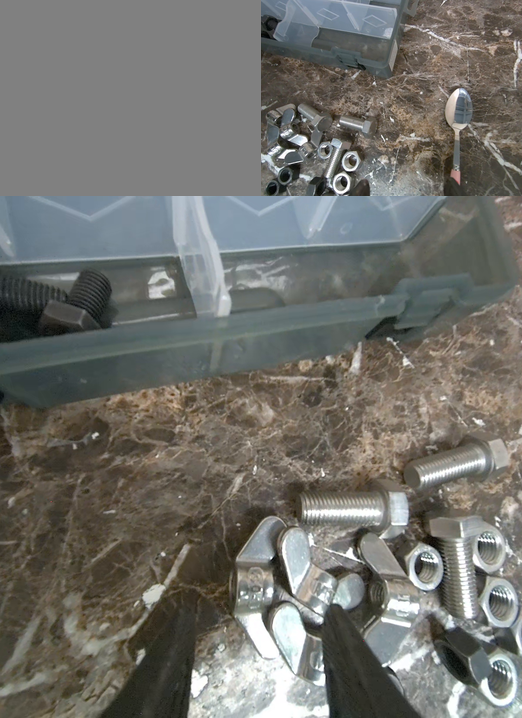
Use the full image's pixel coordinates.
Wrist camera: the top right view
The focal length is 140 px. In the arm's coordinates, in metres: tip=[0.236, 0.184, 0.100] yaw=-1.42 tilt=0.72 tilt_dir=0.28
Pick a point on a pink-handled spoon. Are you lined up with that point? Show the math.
Pink-handled spoon: pixel (458, 111)
Going straight down, the gripper lands at: (413, 165)
Gap right in the image ~ 0.058 m
Gap up in the image ~ 0.063 m
Image right, in the arm's axes = (cos(yaw), sin(yaw)) = (cos(-1.42), sin(-1.42)) = (0.150, -0.989)
Image up, in the arm's axes = (-sin(yaw), cos(yaw)) = (0.989, 0.150)
Move = gap right * image right + gap up * image up = 0.058 * (0.150, -0.989) + 0.063 * (0.989, 0.150) = (0.071, -0.048) m
Target = tip + move = (0.236, 0.184) + (0.071, -0.048) = (0.307, 0.136) m
Length of the move = sqrt(0.071**2 + (-0.048)**2) = 0.086 m
Lined up (within 0.02 m)? 0.086 >= 0.02, so no
